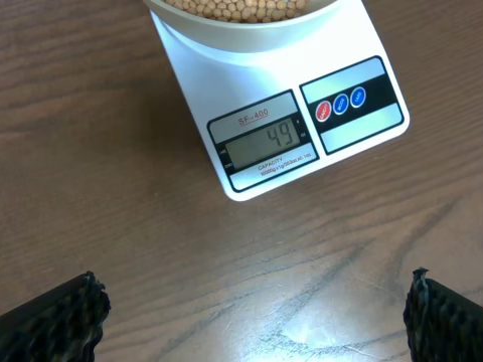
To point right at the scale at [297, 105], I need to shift 1.1 inches right and 0.7 inches up.
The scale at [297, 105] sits 9.3 inches from the camera.
